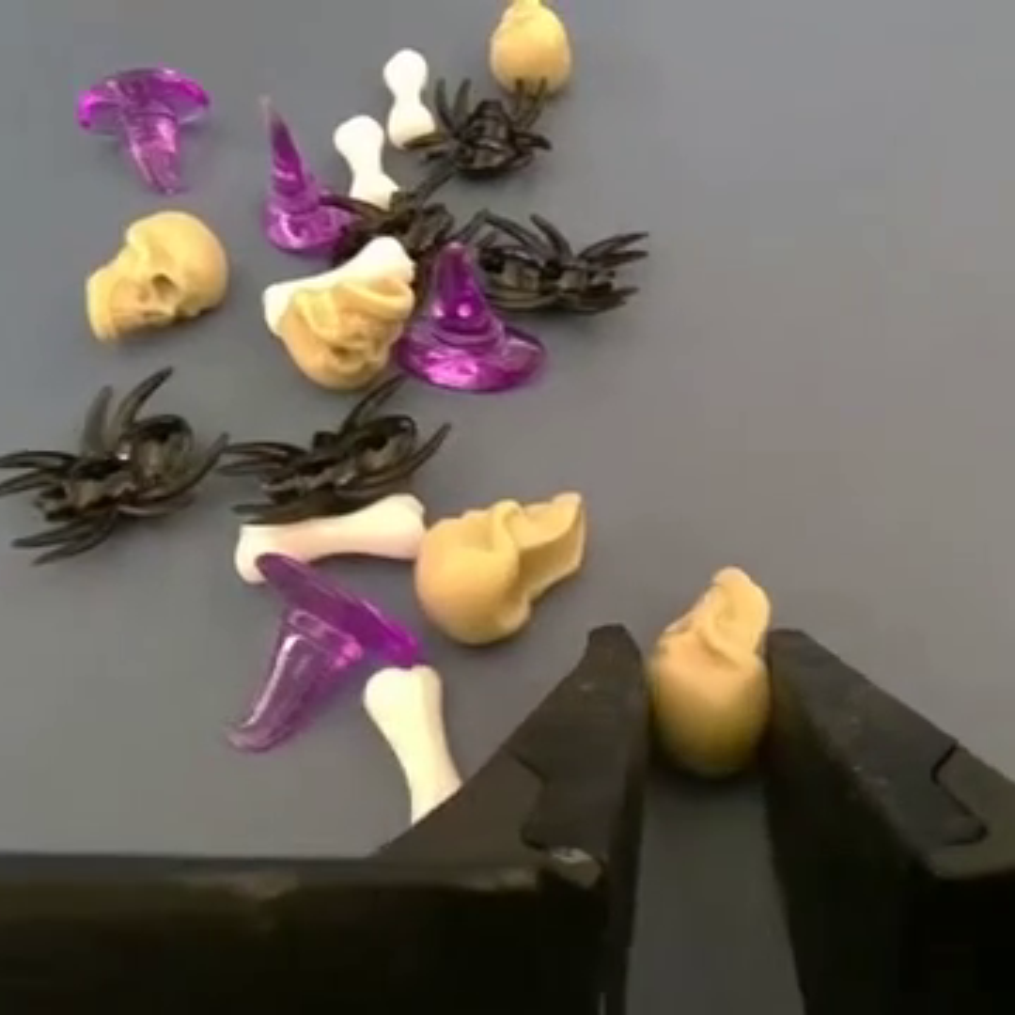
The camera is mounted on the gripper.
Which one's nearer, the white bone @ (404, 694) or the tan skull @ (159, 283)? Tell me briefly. I'd say the white bone.
